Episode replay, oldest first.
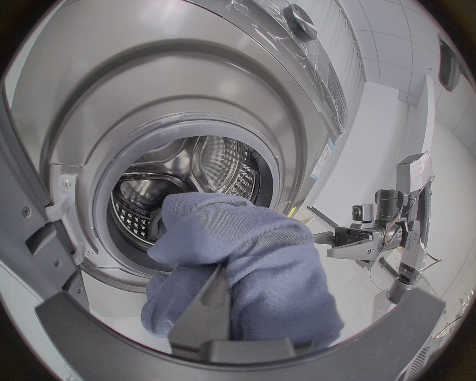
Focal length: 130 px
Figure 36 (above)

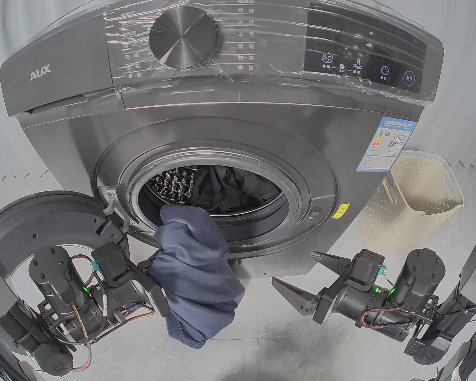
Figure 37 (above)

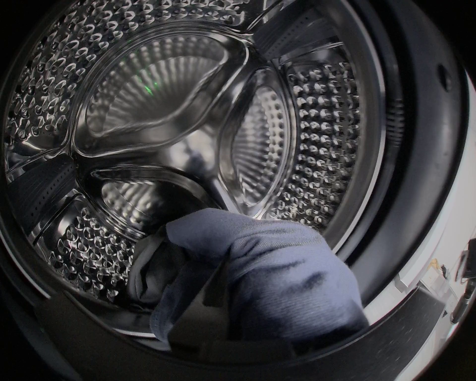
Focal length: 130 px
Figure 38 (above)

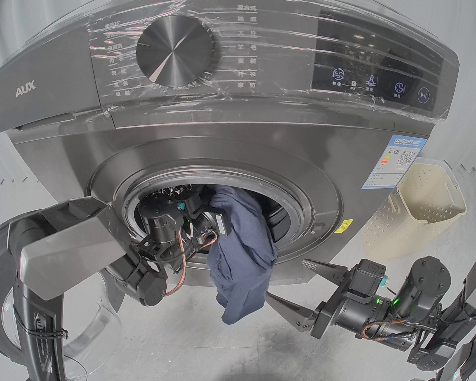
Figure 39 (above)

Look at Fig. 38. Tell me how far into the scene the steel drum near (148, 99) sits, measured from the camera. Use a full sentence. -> The steel drum near (148, 99) appears at a camera distance of 15.2 cm.
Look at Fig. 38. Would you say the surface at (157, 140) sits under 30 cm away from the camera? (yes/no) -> yes
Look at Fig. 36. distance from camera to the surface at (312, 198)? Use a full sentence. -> The surface at (312, 198) lies at roughly 218.8 cm from the camera.
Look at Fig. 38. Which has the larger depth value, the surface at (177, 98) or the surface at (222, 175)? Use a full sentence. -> Between the surface at (177, 98) and the surface at (222, 175), the more distant from the lens is the surface at (222, 175).
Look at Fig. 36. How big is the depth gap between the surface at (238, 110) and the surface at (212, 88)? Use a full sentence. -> Compared with the surface at (212, 88), the surface at (238, 110) is farther from the lens by 2.7 cm.
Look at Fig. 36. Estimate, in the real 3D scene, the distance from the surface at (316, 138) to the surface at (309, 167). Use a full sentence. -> From the surface at (316, 138) to the surface at (309, 167) it is 7.2 cm.
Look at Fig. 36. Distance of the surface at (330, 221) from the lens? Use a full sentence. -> The camera is separated from the surface at (330, 221) by 199.6 cm.
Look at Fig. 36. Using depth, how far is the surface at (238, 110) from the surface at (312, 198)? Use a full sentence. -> The distance separating the surface at (238, 110) and the surface at (312, 198) is roughly 249.5 cm.
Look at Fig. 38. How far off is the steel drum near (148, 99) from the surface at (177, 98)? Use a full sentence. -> The straight-line distance between the surface at (177, 98) and the steel drum near (148, 99) is 4.9 cm.
